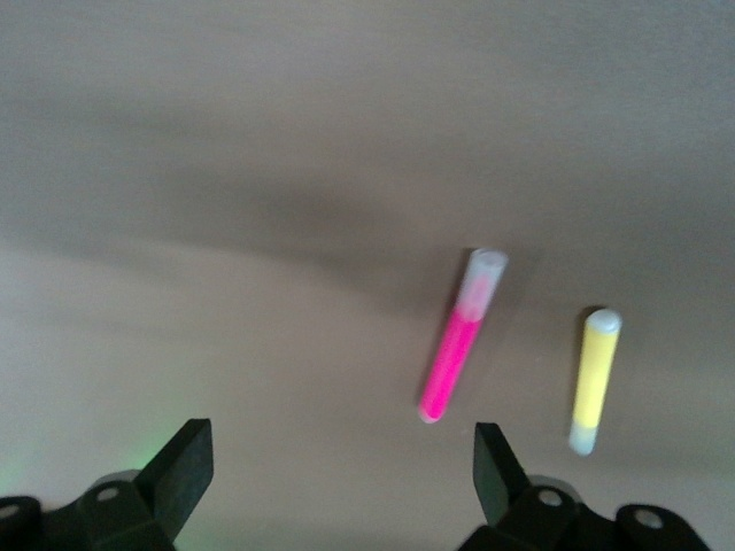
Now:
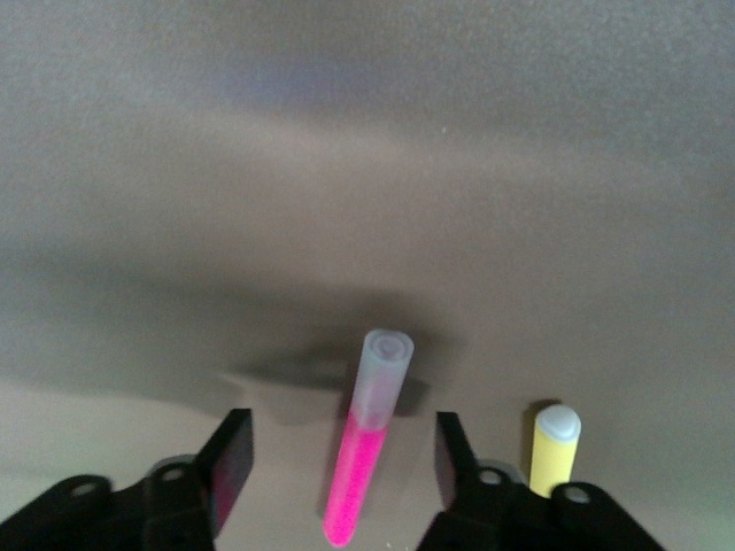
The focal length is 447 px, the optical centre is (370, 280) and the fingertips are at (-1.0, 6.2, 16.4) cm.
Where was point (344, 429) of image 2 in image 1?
[449, 320]
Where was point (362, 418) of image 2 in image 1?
[464, 311]
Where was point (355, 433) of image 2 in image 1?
[457, 323]
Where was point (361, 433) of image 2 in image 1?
[462, 323]
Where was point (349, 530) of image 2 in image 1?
[444, 404]
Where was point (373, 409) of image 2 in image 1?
[474, 304]
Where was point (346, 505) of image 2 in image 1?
[444, 381]
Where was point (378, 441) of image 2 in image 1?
[475, 328]
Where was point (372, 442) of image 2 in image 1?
[470, 329]
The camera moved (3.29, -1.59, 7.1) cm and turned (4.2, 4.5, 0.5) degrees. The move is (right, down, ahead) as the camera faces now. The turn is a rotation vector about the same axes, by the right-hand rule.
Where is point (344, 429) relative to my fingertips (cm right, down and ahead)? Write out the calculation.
Same point in image 1: (449, 320)
Lens distortion: small
Without the rotation = (449, 320) rotated by (-4.2, -4.5, -0.5) degrees = (414, 352)
Parallax in y = 352 - 429 = -77 px
Pixels from centre = 352 - 280 = 72 px
Depth = (focal length · move down - pixels from centre · move ahead) / parallax = (447 · (-1.59) - 72 · 7.1) / (-77) = (-710.73 - 511.2) / (-77) = -1221.93 / (-77) = 15.9 cm
Right of the camera = (x - centre x) · depth / focal length = (344 - 370) · 15.9 / 447 = -0.9 cm
Down from the camera = (y - centre y) · depth / focal length = (429 - 280) · 15.9 / 447 = 5.3 cm
Offset = (right, down, depth) - fingertips = (-0.9, 5.3, 15.9) - (-1.0, 6.2, 16.4) = (0.1, -0.9, -0.5) cm
Between the fingers? yes
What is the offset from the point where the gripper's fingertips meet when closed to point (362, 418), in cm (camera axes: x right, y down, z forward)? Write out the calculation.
Same point in image 1: (464, 311)
Lens distortion: small
Without the rotation = (464, 311) rotated by (-4.2, -4.5, -0.5) degrees = (429, 343)
Parallax in y = 343 - 418 = -75 px
Pixels from centre = 343 - 280 = 63 px
Depth = (focal length · move down - pixels from centre · move ahead) / parallax = (447 · (-1.59) - 63 · 7.1) / (-75) = (-710.73 - 447.3) / (-75) = -1158.03 / (-75) = 15.4 cm
Right of the camera = (x - centre x) · depth / focal length = (362 - 370) · 15.4 / 447 = -0.3 cm
Down from the camera = (y - centre y) · depth / focal length = (418 - 280) · 15.4 / 447 = 4.8 cm
Offset = (right, down, depth) - fingertips = (-0.3, 4.8, 15.4) - (-1.0, 6.2, 16.4) = (0.7, -1.4, -1.0) cm
Between the fingers? maybe
